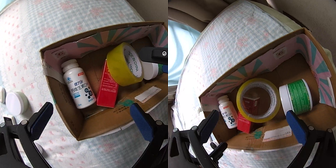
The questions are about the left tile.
Measured from the camera, the yellow tape roll seen at (120, 66) is 17.0cm away.
Width-wise, the white vitamin bottle seen at (77, 84) comes in at 4.5cm.
In this image, the depth of the red carton seen at (106, 88) is roughly 19.6cm.
